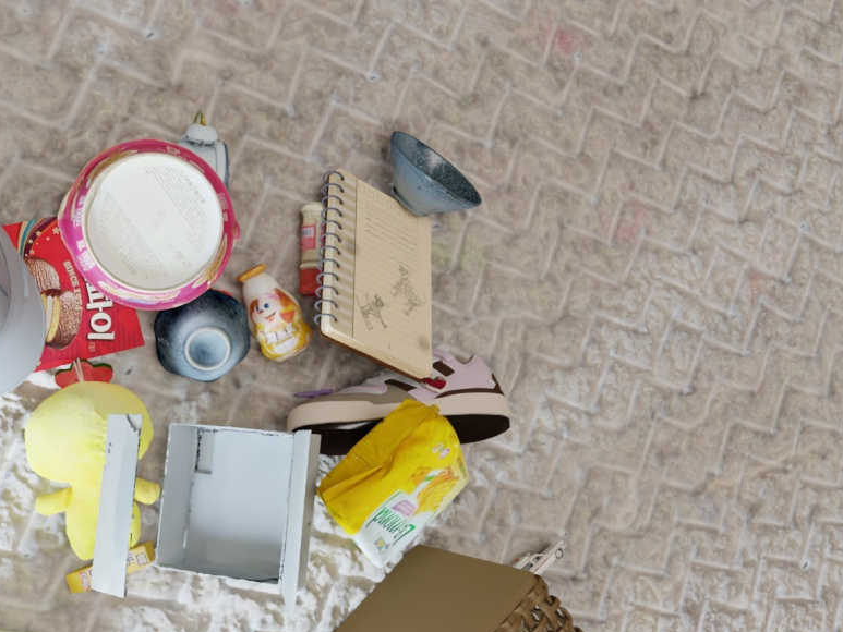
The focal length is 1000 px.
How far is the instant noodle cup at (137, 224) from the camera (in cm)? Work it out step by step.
Endpoints: (58, 224), (238, 225)
Physical size: about 18.2 cm
Apparent size = sqrt((238 - 58)^2 + (225 - 224)^2) = 180 px
Distance from the camera = focal length * physical size / apparent size = 1000 * 18.2 / 180 = 101.1 cm
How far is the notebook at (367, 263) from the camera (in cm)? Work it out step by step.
Endpoints: (332, 170), (428, 377)
Physical size: about 26.3 cm
Apparent size = sqrt((428 - 332)^2 + (377 - 170)^2) = 228 px
Distance from the camera = focal length * physical size / apparent size = 1000 * 26.3 / 228 = 115.4 cm
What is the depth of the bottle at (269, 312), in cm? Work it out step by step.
Endpoints: (249, 268), (294, 356)
Physical size: about 11.2 cm
Apparent size = sqrt((294 - 249)^2 + (356 - 268)^2) = 99 px
Distance from the camera = focal length * physical size / apparent size = 1000 * 11.2 / 99 = 113.1 cm
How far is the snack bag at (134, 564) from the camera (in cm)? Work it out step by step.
Endpoints: (68, 586), (154, 551)
Physical size: about 10.1 cm
Apparent size = sqrt((154 - 68)^2 + (586 - 551)^2) = 93 px
Distance from the camera = focal length * physical size / apparent size = 1000 * 10.1 / 93 = 108.6 cm
